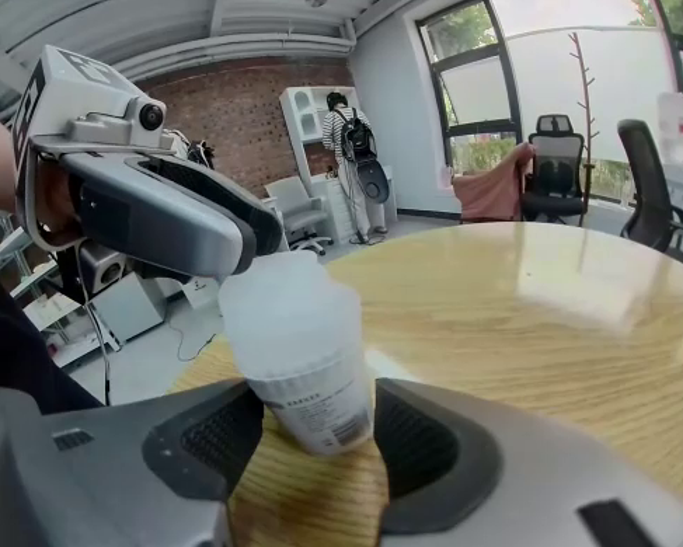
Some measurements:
I want the one farther from the camera, point (512, 298) or point (432, 191).
A) point (512, 298)
B) point (432, 191)
B)
How far is point (420, 147) from where the picture was taken?
A) 2.51 m
B) 1.17 m
A)
Given point (397, 87) and point (369, 98), return the one closer to the camera.
A) point (397, 87)
B) point (369, 98)
A)
i need the depth for point (341, 250)
A) 2.39 m
B) 1.44 m
A)
What depth does the camera see point (312, 198) at?
A) 5.54 m
B) 2.54 m
C) 1.16 m
D) 0.53 m
B)
